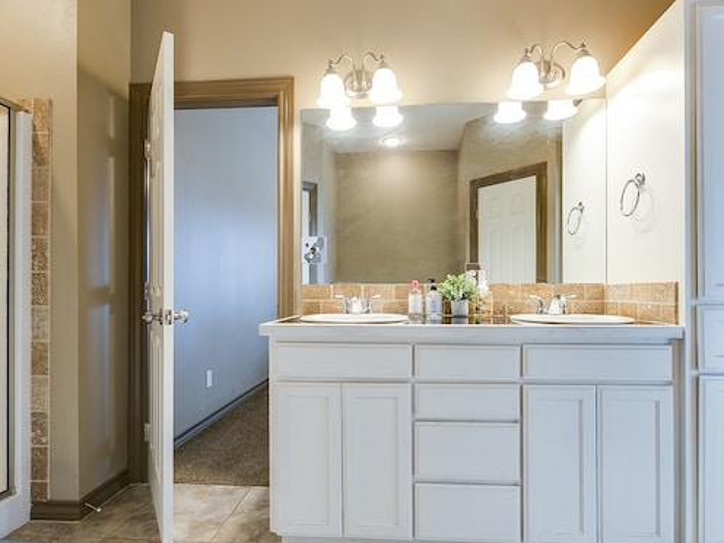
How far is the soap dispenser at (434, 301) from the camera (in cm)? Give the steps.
Edges: (433, 279), (433, 323)
Physical size ≈ 19.2 cm
Size in the image = 323 - 279 = 44 px
Focal length ≈ 470 px
Distance = focal length · physical size / size in the image = 470 · 19.2 / 44 = 205.1 cm
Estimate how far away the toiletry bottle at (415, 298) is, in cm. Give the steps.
Edges: (415, 279), (415, 322)
Physical size ≈ 19.0 cm
Size in the image = 322 - 279 = 43 px
Distance = focal length · physical size / size in the image = 470 · 19.0 / 43 = 207.7 cm
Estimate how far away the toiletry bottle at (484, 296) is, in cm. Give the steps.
Edges: (484, 270), (481, 323)
Physical size ≈ 22.9 cm
Size in the image = √((484 - 481)² + (323 - 270)²) = 53 px
Distance = focal length · physical size / size in the image = 470 · 22.9 / 53 = 203.1 cm
